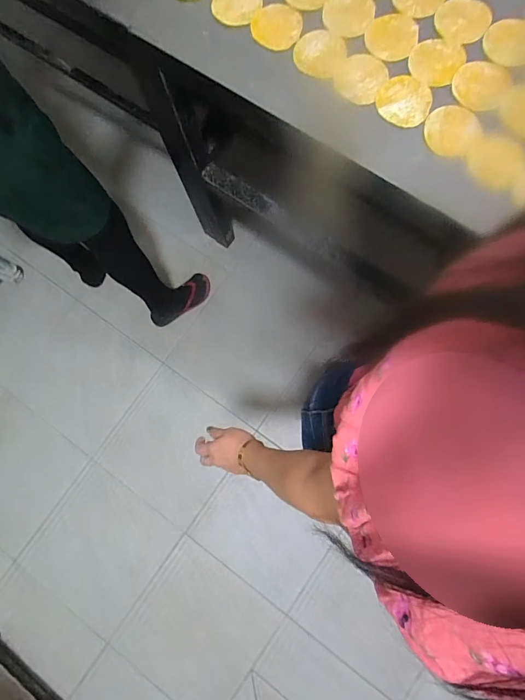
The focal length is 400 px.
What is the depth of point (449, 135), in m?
0.581
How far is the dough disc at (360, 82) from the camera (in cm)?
60.4
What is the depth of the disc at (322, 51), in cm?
61.4
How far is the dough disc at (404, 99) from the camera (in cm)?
59.1
